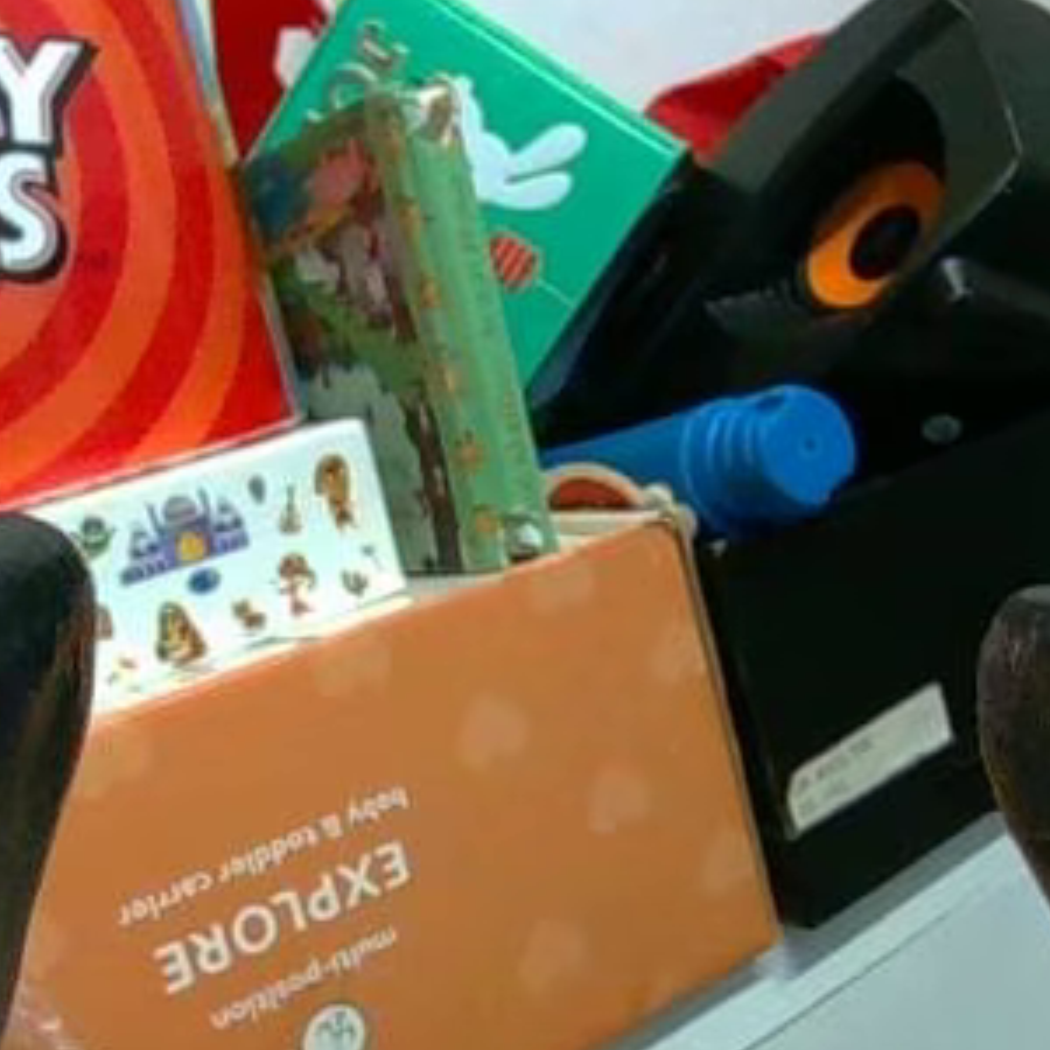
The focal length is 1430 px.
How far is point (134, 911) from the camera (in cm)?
33.1
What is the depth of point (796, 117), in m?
0.510
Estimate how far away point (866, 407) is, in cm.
46.8
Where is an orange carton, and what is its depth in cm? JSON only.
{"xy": [365, 880], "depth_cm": 35.8}
